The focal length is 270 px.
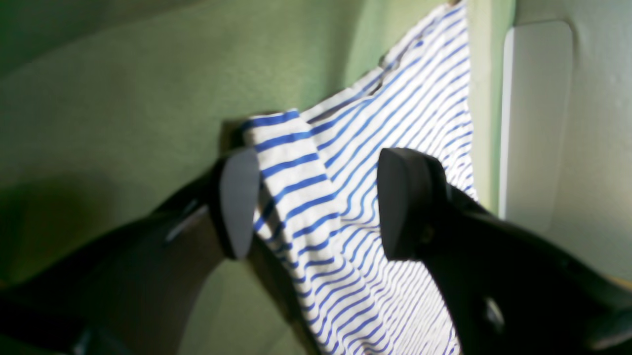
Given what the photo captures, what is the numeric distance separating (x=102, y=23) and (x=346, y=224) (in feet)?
0.765

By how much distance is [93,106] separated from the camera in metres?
0.131

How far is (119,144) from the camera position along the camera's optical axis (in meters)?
0.140

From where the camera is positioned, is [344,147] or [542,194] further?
[542,194]

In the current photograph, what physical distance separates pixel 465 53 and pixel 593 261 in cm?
73.1

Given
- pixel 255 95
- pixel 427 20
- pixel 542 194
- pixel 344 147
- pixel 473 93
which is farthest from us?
pixel 542 194

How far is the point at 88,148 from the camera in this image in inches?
5.21

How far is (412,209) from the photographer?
8.0 centimetres

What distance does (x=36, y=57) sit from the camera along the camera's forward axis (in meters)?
0.116

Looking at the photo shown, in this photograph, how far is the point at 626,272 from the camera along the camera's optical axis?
0.667m

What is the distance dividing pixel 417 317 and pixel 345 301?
0.771ft

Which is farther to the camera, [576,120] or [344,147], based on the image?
[576,120]

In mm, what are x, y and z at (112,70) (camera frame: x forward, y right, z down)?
(135, -106, -56)

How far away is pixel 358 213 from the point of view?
0.925 ft

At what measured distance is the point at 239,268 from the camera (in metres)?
0.198

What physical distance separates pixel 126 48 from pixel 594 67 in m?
0.756

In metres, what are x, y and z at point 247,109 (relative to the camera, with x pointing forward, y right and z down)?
(0.187, -0.052, -0.049)

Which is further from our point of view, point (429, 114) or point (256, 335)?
point (429, 114)

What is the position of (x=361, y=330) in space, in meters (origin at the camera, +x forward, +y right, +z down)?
(0.294, 0.045, 0.165)

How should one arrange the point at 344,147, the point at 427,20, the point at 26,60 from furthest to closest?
the point at 427,20
the point at 344,147
the point at 26,60

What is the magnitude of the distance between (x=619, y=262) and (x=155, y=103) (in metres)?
1.032

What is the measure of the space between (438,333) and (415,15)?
53.0 cm

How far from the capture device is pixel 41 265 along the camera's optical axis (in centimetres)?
12.5
